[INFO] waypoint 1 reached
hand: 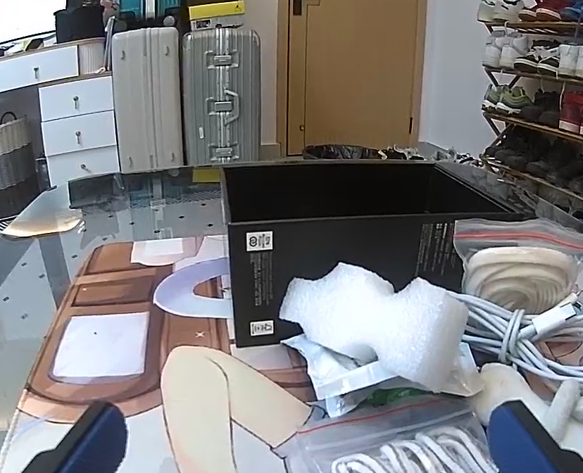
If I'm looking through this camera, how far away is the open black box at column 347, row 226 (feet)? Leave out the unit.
0.7
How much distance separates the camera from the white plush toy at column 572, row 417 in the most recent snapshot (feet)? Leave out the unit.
0.5
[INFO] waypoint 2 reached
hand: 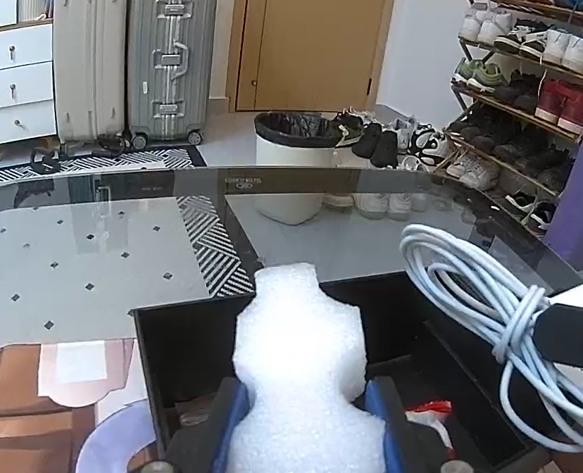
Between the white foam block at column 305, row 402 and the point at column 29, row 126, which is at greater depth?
point at column 29, row 126
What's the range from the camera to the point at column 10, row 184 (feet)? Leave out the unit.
1.4
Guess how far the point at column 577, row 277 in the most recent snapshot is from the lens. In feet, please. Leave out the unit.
1.3
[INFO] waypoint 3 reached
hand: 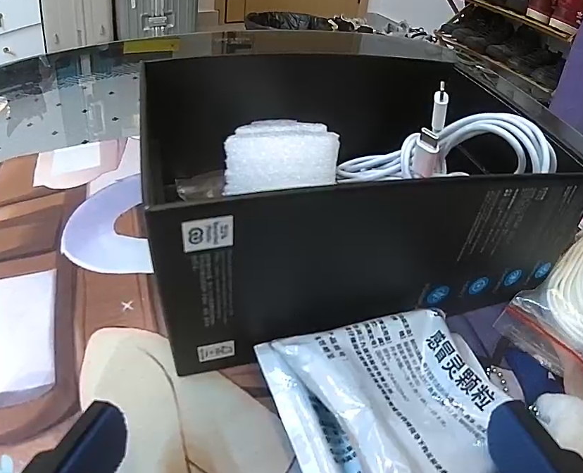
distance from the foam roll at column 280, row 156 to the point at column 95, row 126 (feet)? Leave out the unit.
0.7
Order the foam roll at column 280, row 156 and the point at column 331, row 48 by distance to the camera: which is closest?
foam roll at column 280, row 156
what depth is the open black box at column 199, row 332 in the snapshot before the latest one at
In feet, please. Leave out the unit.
0.6
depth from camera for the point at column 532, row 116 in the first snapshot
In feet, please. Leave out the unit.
5.0
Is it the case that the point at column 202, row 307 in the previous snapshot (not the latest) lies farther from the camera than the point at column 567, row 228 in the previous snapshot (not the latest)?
No
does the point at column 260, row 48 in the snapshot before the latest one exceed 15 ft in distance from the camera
No
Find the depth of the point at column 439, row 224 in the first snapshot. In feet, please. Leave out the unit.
0.7
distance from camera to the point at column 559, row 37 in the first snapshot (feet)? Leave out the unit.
4.4
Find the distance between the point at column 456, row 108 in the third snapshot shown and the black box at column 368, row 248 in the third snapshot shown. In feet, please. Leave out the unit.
0.5
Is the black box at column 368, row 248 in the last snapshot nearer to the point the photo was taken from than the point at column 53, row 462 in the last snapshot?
No
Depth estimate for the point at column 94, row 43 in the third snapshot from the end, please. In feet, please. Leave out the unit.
5.4
